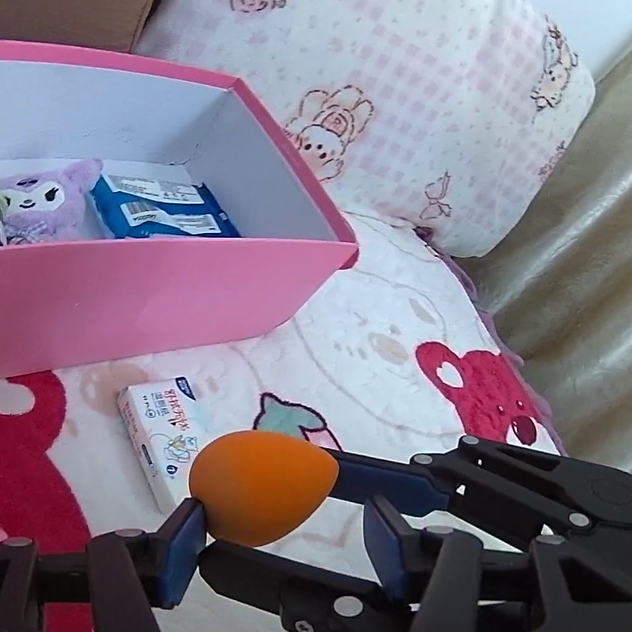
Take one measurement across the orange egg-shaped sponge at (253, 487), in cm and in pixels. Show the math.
Real size ~ 4.1 cm
Edges: (190, 471), (320, 504)
Size in the image = sqrt((320 - 190)**2 + (504 - 471)**2) = 134 px
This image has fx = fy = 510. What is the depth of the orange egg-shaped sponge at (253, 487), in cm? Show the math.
Distance = focal length * real size / size in the image = 510 * 4.1 / 134 = 15.6 cm
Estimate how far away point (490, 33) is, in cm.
43.6
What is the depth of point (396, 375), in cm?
46.0
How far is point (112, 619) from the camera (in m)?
0.07
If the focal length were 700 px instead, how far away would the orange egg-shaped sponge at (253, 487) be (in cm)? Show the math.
Distance = focal length * real size / size in the image = 700 * 4.1 / 134 = 21.4 cm
